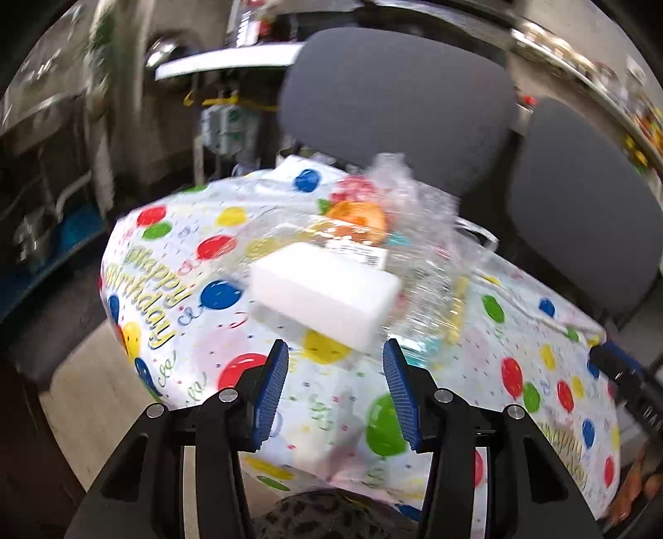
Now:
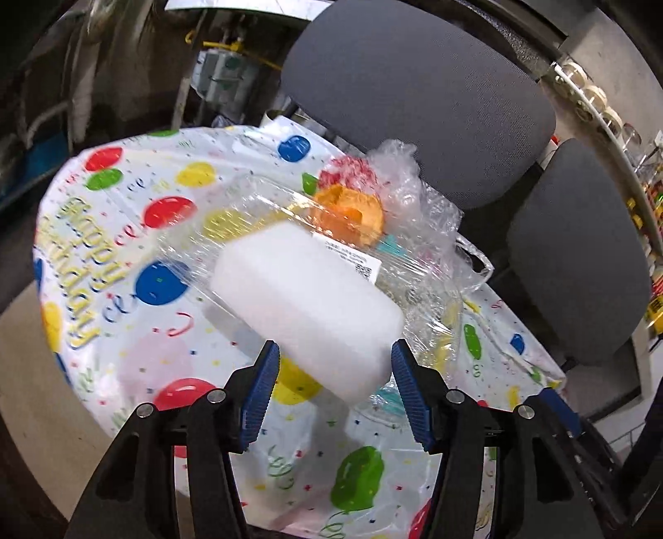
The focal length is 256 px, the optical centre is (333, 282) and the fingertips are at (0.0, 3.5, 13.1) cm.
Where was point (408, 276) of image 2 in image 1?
[412, 258]
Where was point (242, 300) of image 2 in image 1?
[277, 300]
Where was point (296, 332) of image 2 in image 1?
[324, 313]
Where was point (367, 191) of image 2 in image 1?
[371, 201]
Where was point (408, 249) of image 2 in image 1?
[413, 238]
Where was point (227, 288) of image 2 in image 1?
[265, 293]
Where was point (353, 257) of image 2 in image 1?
[363, 251]
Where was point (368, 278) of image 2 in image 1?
[376, 264]
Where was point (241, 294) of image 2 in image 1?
[276, 295]
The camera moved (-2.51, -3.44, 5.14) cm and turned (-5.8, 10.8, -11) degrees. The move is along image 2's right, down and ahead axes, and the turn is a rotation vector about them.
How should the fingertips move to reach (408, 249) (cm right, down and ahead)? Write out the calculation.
In image 1: (413, 238)
Lens distortion: small
Without the rotation = (413, 238) rotated by (5.8, -10.8, 11) degrees = (373, 225)
Disparity in x = 373 - 408 = -35 px
Pixels from centre = 373 - 333 = 40 px
Depth = (focal length × move right - pixels from centre × move ahead) / disparity = (256 × (-2.51) - 40 × 5.14) / (-35) = (-642.56 - 205.6) / (-35) = -848.16 / (-35) = 24.2 cm
Right of the camera ≈ 7.4 cm
Down from the camera ≈ -3.2 cm
Offset = (right, down, depth) - fingertips = (7.4, -3.2, 24.2) - (0.0, 3.5, 13.1) = (7.4, -6.7, 11.1) cm
Between the fingers? no
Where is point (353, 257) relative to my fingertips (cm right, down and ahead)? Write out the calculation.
In image 1: (363, 251)
Lens distortion: small
Without the rotation = (363, 251) rotated by (5.8, -10.8, 11) degrees = (323, 226)
Disparity in y = 226 - 257 = -31 px
Pixels from centre = 226 - 282 = -56 px
Depth = (focal length × move down - pixels from centre × move ahead) / disparity = (256 × (-3.44) - (-56) × 5.14) / (-31) = (-880.64 - (-287.84)) / (-31) = -592.8 / (-31) = 19.1 cm
Right of the camera = (x - centre x) × depth / focal length = (353 - 333) × 19.1 / 256 = 1.5 cm
Down from the camera = (y - centre y) × depth / focal length = (257 - 282) × 19.1 / 256 = -1.9 cm
Offset = (right, down, depth) - fingertips = (1.5, -1.9, 19.1) - (0.0, 3.5, 13.1) = (1.5, -5.4, 6.0) cm
Between the fingers? no
